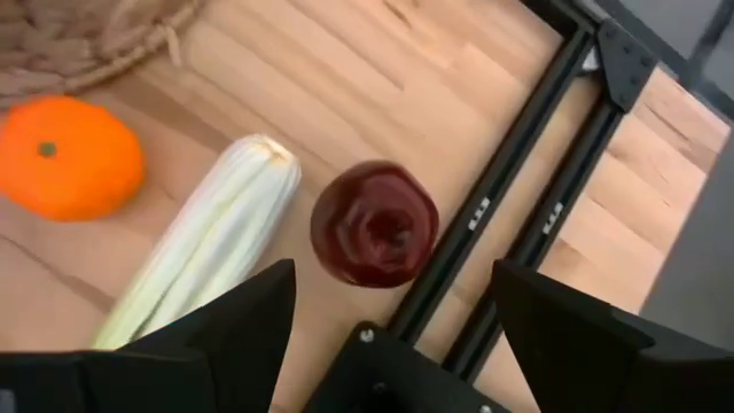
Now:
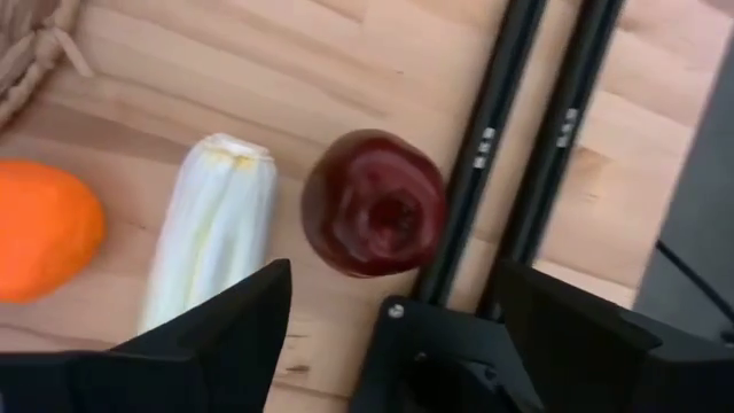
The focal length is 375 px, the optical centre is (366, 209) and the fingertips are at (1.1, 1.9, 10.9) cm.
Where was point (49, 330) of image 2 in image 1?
[56, 264]
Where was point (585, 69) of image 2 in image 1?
[575, 177]
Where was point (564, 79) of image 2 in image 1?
[556, 182]
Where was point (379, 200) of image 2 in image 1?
[381, 213]
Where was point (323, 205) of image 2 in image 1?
[333, 210]
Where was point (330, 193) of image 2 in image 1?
[342, 201]
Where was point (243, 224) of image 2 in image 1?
[262, 207]
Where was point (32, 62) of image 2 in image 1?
[141, 44]
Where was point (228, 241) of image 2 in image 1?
[245, 218]
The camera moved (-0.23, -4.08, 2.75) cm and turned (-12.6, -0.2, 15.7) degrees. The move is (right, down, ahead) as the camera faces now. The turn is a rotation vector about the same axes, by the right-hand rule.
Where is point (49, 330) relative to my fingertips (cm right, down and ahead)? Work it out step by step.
In image 1: (56, 264)
Lens distortion: small
Corrected for the turn = (56, 264) rotated by (12.6, 0.2, -15.7) degrees = (82, 261)
Parallax in y = 261 - 330 = -69 px
Pixels from centre = 261 - 209 = 52 px
Depth = (focal length * move down - pixels from centre * move ahead) / parallax = (375 * (-4.08) - 52 * 2.75) / (-69) = (-1530 - 143) / (-69) = -1673 / (-69) = 24.2 cm
Right of the camera ~ -20.7 cm
Down from the camera ~ 8.0 cm
Offset = (right, down, depth) - fingertips = (-20.7, 8.0, 24.2) - (1.1, 1.9, 10.9) = (-21.8, 6.1, 13.3) cm
Between the fingers? no
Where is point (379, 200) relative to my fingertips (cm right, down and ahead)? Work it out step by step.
In image 1: (381, 213)
Lens distortion: small
Corrected for the turn = (381, 213) rotated by (12.6, 0.2, -15.7) degrees = (372, 126)
Parallax in y = 126 - 200 = -74 px
Pixels from centre = 126 - 209 = -83 px
Depth = (focal length * move down - pixels from centre * move ahead) / parallax = (375 * (-4.08) - (-83) * 2.75) / (-74) = (-1530 - (-228.25)) / (-74) = -1301.75 / (-74) = 17.6 cm
Right of the camera = (x - centre x) * depth / focal length = (379 - 366) * 17.6 / 375 = 0.6 cm
Down from the camera = (y - centre y) * depth / focal length = (200 - 209) * 17.6 / 375 = -0.4 cm
Offset = (right, down, depth) - fingertips = (0.6, -0.4, 17.6) - (1.1, 1.9, 10.9) = (-0.5, -2.3, 6.7) cm
Between the fingers? no
